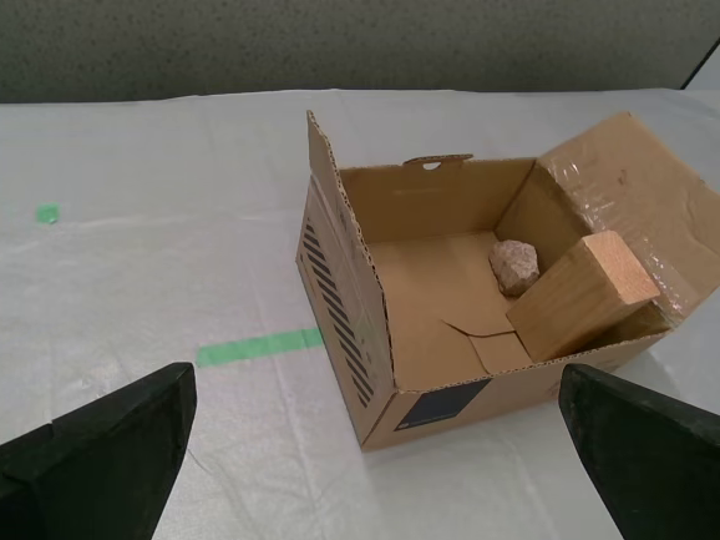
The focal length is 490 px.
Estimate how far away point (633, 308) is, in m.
0.343
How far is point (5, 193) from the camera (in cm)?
43.1
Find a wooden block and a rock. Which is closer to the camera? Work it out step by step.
Wooden block: at (582, 296), depth ≈ 36.1 cm
Rock: at (517, 265), depth ≈ 43.8 cm
Compare the depths: 36.1 < 43.8
Closer: wooden block
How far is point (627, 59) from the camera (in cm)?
79.7
